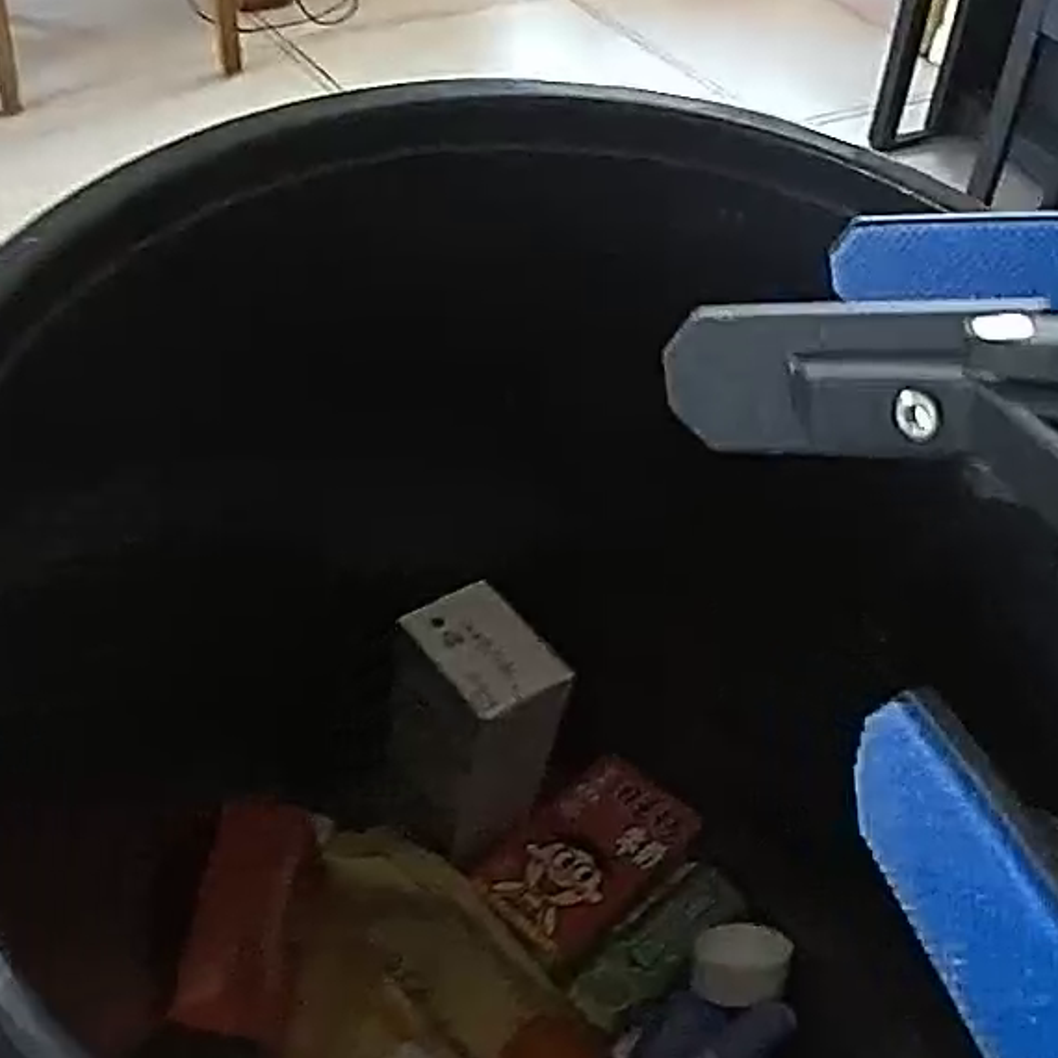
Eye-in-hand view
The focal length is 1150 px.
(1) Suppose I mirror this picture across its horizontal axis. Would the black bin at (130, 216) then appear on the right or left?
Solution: Left.
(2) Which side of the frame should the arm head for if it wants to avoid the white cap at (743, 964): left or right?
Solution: Left.
